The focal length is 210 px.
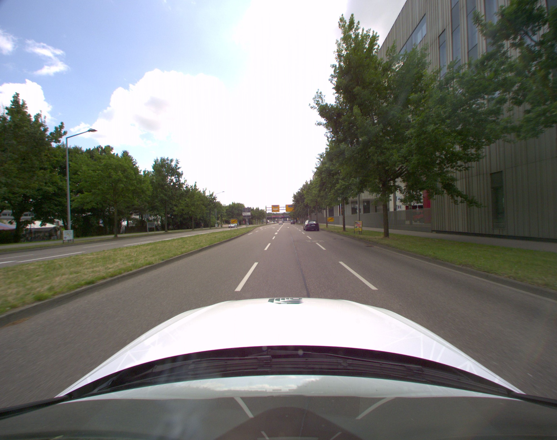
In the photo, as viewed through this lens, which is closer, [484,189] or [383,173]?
[383,173]

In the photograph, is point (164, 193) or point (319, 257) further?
point (164, 193)

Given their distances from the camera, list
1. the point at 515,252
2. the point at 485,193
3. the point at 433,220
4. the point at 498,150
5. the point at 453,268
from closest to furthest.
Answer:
the point at 453,268, the point at 515,252, the point at 498,150, the point at 485,193, the point at 433,220

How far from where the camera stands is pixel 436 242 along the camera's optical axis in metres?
11.4

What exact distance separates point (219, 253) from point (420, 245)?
9.39 metres

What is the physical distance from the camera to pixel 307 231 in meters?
24.7

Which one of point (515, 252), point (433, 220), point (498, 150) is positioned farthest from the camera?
point (433, 220)

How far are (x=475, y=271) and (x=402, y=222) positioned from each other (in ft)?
65.7

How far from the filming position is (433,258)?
705cm

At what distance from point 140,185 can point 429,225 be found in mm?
30913

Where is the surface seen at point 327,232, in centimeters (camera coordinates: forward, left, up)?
(2334, -506, -151)

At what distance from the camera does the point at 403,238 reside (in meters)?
14.0

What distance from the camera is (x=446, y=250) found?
8123 mm

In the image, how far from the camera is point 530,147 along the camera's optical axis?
11.1 m

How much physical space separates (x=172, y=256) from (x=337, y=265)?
600 centimetres

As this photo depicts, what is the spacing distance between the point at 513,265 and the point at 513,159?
10.5 metres

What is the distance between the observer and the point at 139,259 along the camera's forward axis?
6.96 meters

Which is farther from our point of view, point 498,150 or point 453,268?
point 498,150

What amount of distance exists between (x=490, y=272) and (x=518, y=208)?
10.7 metres

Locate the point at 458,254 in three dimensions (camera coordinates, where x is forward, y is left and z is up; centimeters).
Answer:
(707, -596, -120)

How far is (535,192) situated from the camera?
1093 cm

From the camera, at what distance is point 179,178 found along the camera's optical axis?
3471cm

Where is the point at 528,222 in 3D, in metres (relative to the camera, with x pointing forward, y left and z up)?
(11.29, -13.34, -0.18)
